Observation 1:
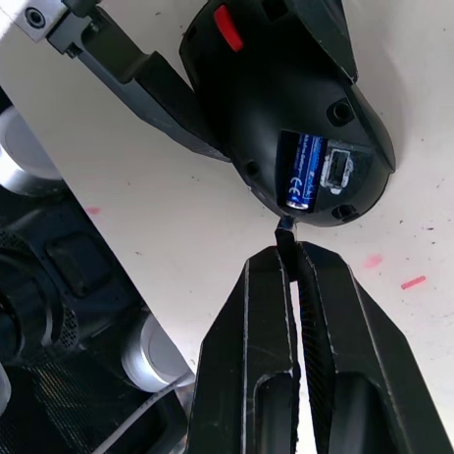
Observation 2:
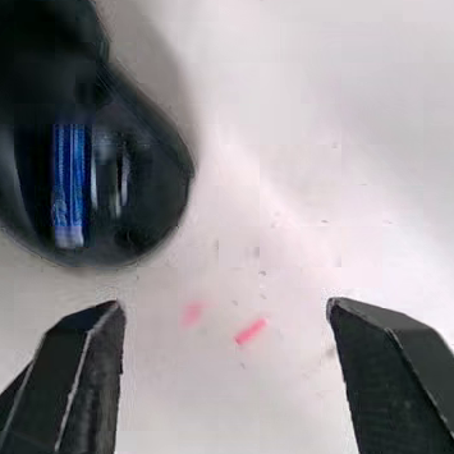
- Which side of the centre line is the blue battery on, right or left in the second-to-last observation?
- right
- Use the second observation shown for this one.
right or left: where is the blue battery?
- left
